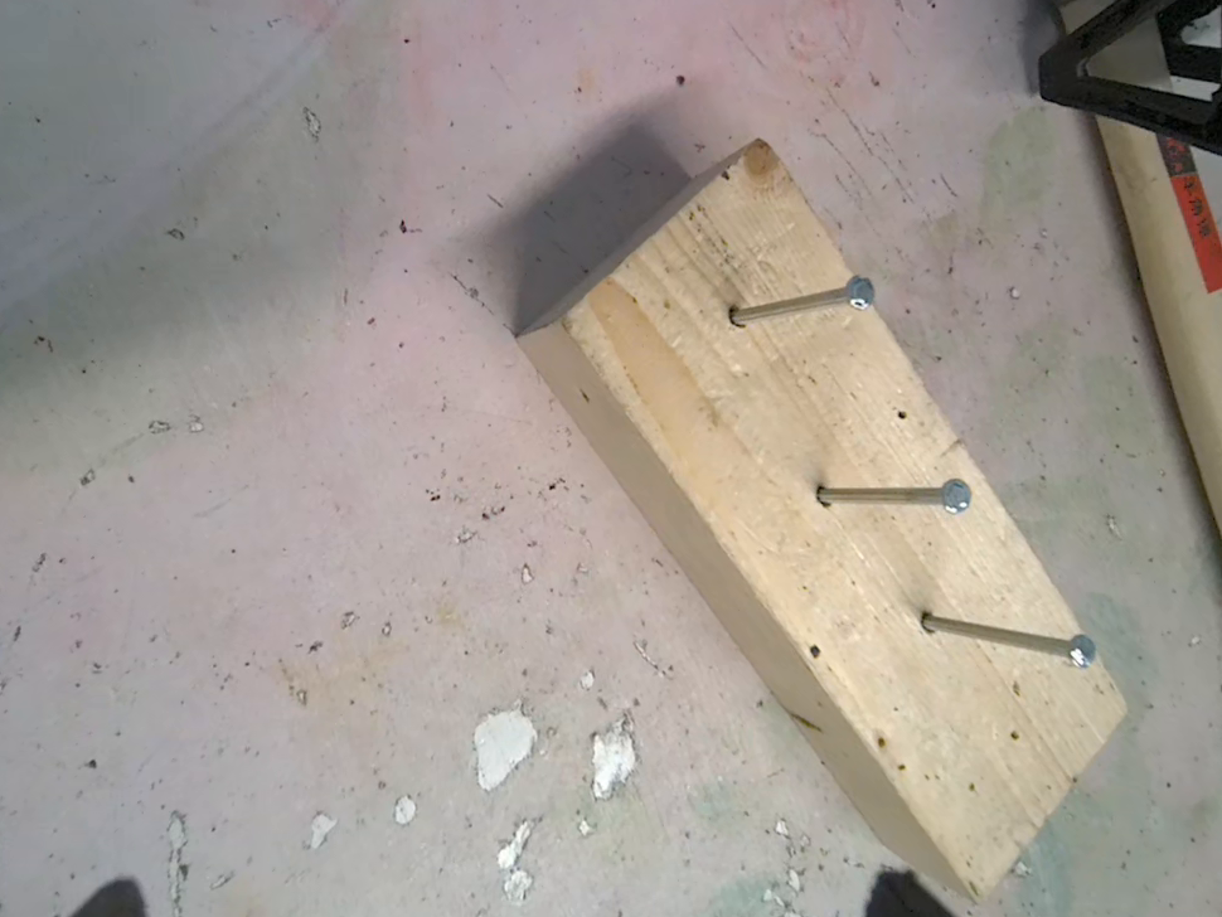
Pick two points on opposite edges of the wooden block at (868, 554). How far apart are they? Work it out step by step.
True size ≈ 20.1 cm
Edge pixels: (637, 235), (1053, 809)
Apparent size = sqrt((1053 - 637)^2 + (809 - 235)^2) = 709 px
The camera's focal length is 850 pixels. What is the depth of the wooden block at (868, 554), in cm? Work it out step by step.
Distance = focal length * true size / apparent size = 850 * 20.1 / 709 = 24.1 cm
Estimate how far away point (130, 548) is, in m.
0.219
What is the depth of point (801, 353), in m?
0.233
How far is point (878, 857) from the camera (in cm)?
28.0
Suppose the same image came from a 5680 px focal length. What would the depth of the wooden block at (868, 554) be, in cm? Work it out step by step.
Distance = focal length * true size / apparent size = 5680 * 20.1 / 709 = 161.0 cm
